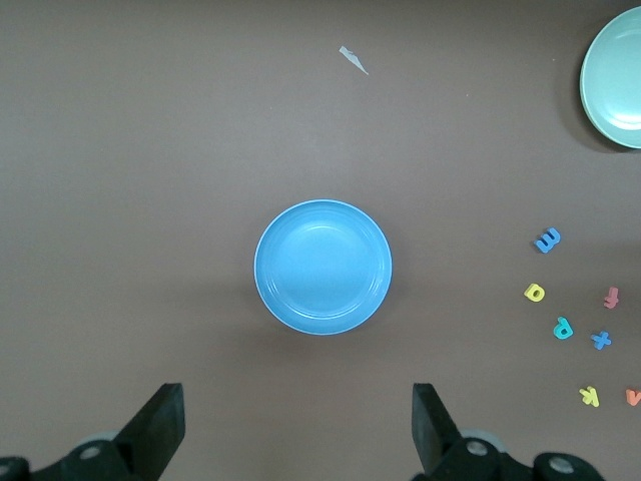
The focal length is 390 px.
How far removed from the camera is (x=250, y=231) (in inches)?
22.57

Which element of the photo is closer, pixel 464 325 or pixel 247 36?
pixel 247 36

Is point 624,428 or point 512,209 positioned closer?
point 512,209

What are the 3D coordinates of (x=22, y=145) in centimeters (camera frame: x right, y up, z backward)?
(-42.7, 14.1, -54.6)

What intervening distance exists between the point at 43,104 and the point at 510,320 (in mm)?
758

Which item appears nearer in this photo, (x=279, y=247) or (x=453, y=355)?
(x=279, y=247)

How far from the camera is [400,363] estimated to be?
0.605 m

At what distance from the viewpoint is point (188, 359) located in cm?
59.0

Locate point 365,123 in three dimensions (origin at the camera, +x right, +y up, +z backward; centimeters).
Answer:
(6.0, 17.6, -56.3)

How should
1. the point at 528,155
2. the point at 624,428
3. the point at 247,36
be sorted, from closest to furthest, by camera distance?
the point at 247,36 → the point at 528,155 → the point at 624,428

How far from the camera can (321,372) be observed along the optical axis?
1.973 feet

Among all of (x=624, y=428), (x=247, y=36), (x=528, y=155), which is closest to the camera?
(x=247, y=36)

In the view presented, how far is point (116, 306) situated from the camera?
57.7 cm

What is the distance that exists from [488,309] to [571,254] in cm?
15.5

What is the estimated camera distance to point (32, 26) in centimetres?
52.9

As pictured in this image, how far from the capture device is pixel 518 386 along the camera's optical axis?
2.028ft

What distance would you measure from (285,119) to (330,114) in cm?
6.4

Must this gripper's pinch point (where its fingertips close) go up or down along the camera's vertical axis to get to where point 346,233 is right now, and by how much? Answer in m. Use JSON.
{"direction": "up", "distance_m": 0.078}

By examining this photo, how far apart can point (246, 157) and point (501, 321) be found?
0.462m

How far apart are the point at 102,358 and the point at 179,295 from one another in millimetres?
155

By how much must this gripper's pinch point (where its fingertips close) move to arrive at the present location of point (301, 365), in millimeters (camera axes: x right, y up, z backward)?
(-23, -124, -435)

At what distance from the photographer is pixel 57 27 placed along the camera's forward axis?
53.0 cm

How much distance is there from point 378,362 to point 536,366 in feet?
0.840

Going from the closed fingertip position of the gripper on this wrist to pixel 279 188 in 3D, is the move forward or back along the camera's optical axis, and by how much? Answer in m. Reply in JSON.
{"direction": "forward", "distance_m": 0.404}

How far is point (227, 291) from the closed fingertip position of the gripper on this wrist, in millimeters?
438

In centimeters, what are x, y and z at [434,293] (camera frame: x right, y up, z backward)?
(17.0, -7.4, -59.6)

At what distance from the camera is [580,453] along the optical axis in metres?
0.636
